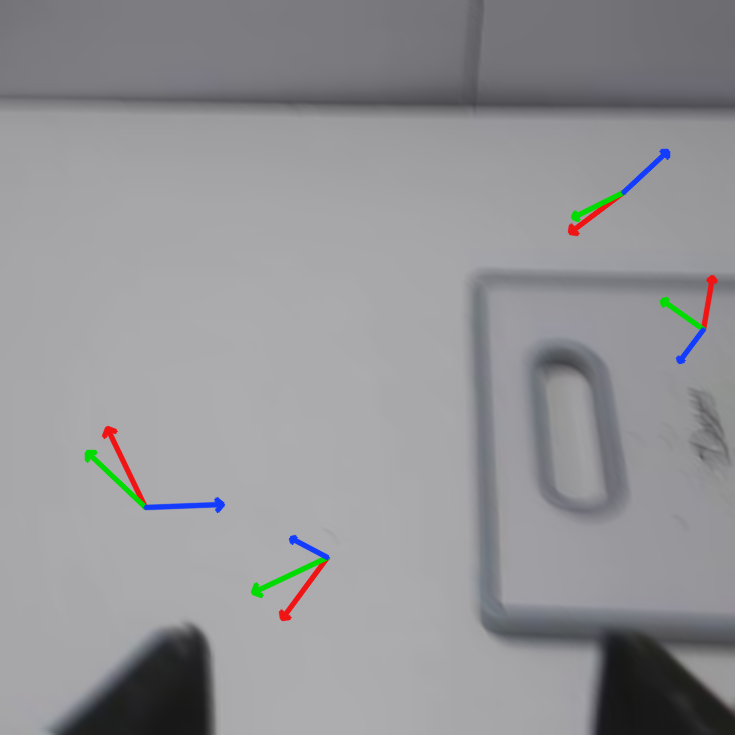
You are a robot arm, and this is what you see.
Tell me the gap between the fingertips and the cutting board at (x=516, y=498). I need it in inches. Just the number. 12.7
